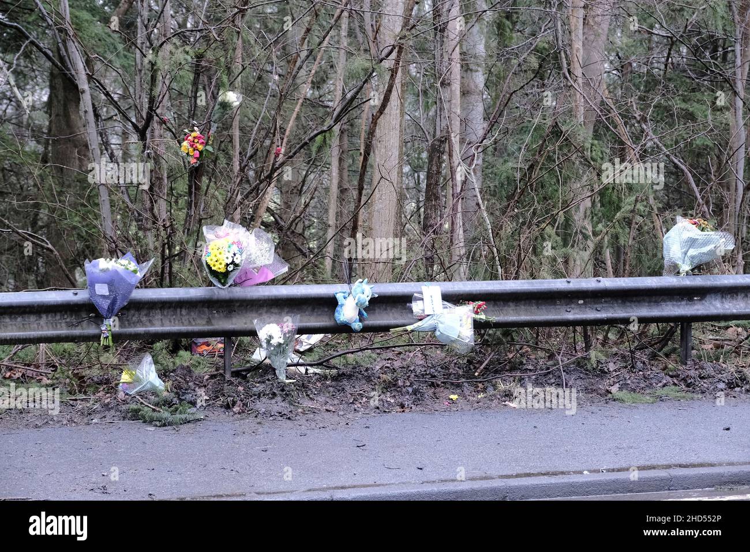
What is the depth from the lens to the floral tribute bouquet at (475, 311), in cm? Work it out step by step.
Edges: (459, 307), (495, 320)
Actual size across the view ≈ 32.9 cm
Apparent size = √((495 − 459)² + (320 − 307)²) = 38 px
Focal length ≈ 720 px
Depth = focal length × actual size ÷ apparent size = 720 × 32.9 ÷ 38 = 623.4 cm
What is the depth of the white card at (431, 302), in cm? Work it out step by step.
Edges: (430, 285), (434, 314)
Actual size across the view ≈ 24.4 cm
Apparent size = √((434 − 430)² + (314 − 285)²) = 29 px
Depth = focal length × actual size ÷ apparent size = 720 × 24.4 ÷ 29 = 605.8 cm
